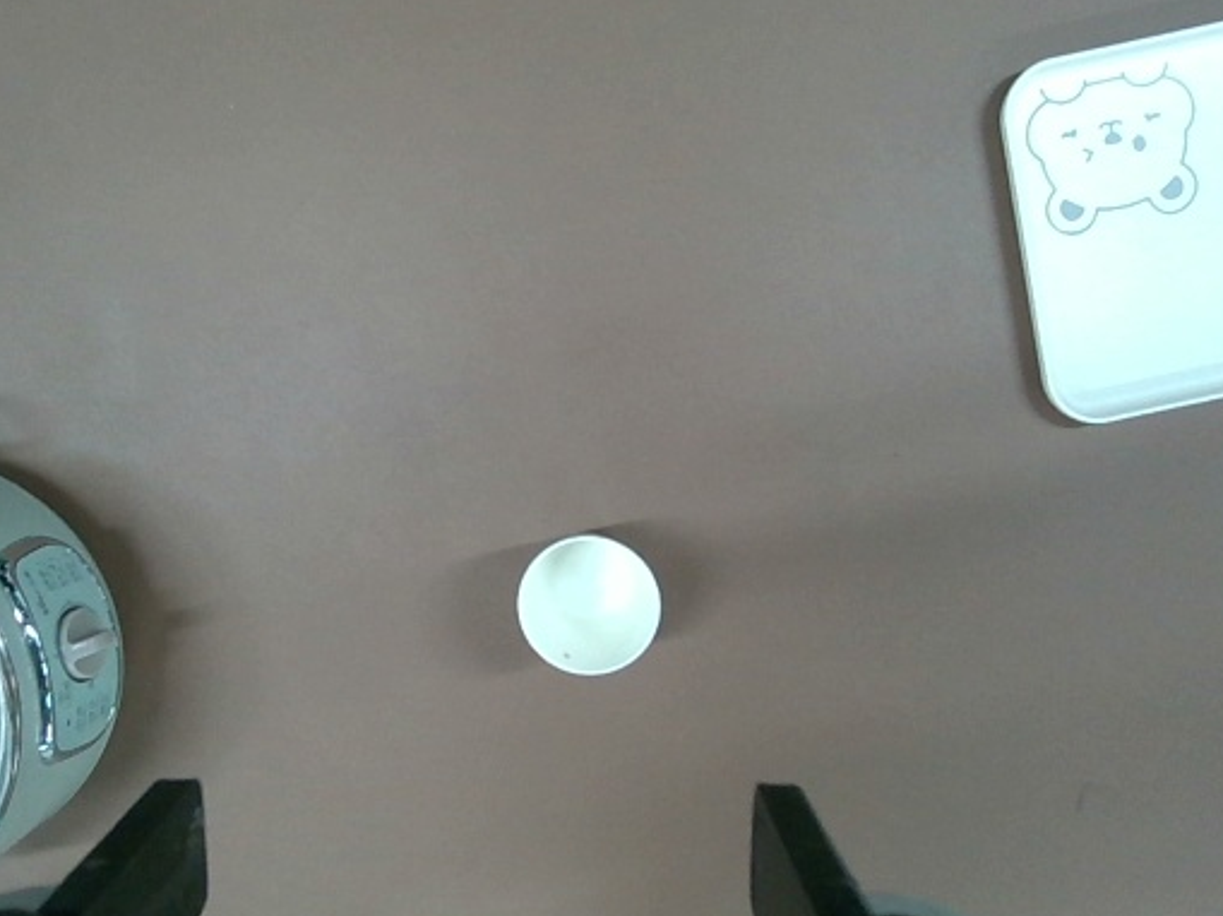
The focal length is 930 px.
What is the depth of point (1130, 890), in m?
0.605
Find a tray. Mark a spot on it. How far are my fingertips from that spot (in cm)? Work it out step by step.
Where the fingertips would meet: pixel (477, 834), depth ≈ 16.4 cm
Tray: pixel (1149, 147), depth ≈ 56.2 cm
Forward = object depth − fingertip depth = 56.2 − 16.4 = 39.8 cm
Right of the fingertips ≈ 38.4 cm
Down from the fingertips ≈ -26.6 cm
Total distance = √(forward² + right² + down²) = √(39.8² + 38.4² + (-26.6)²) = 61.4 cm
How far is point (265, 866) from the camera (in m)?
0.607
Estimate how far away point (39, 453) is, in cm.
58.4
